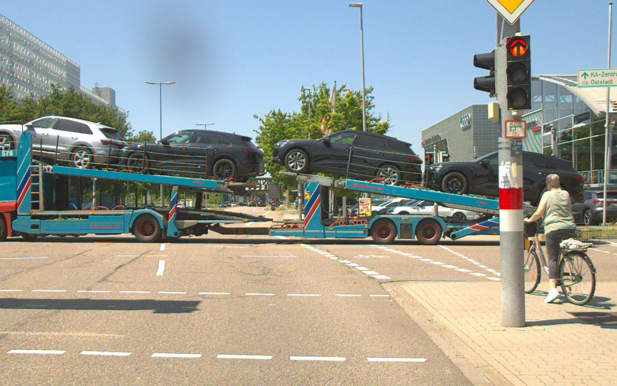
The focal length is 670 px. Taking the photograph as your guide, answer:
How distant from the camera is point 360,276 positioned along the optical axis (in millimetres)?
12517

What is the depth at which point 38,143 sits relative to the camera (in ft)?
73.0

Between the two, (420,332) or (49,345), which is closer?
(49,345)

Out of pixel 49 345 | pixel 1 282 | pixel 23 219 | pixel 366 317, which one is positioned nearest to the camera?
pixel 49 345

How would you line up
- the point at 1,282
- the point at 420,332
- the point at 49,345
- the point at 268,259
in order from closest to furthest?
1. the point at 49,345
2. the point at 420,332
3. the point at 1,282
4. the point at 268,259

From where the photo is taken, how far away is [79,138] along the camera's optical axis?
22366 mm

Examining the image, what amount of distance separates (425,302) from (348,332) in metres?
2.27

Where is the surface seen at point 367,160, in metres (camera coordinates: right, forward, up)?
(1.83, 20.93, 0.98)

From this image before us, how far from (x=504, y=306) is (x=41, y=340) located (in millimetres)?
5742

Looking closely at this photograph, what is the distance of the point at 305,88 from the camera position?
5637cm

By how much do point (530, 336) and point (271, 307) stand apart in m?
3.49

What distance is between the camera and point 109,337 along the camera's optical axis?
7.02 m

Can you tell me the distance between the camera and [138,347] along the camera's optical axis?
676cm

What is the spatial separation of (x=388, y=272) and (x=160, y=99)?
140 ft

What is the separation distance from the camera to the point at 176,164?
21.7m

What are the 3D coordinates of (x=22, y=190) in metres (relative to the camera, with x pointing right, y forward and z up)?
(-9.58, 22.48, 0.10)

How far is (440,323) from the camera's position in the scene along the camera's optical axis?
8150 mm

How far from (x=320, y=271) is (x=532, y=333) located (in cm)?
623

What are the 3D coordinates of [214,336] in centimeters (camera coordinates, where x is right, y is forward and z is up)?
(-103, 740, -150)

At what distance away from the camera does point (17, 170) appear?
22.5 meters

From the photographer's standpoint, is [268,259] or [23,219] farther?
[23,219]

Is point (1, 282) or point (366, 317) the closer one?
point (366, 317)

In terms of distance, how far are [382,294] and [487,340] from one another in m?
3.31
